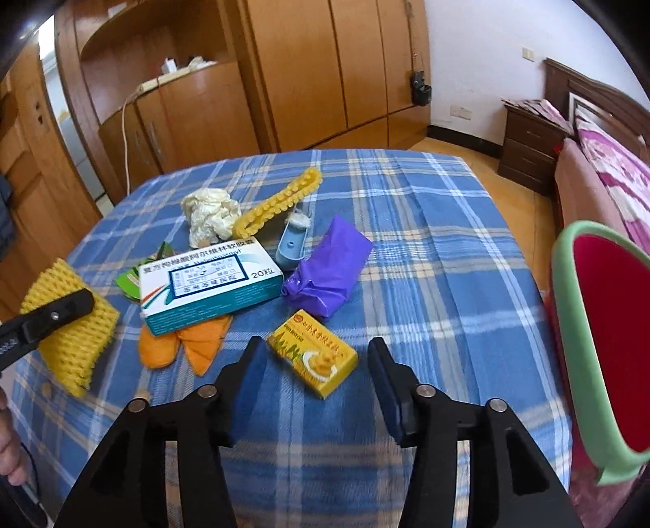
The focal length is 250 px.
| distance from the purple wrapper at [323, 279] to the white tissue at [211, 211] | 5 in |
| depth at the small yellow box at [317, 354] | 5 in |
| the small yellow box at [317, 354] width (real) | 1 in |
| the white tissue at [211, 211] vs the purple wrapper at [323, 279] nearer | the purple wrapper |
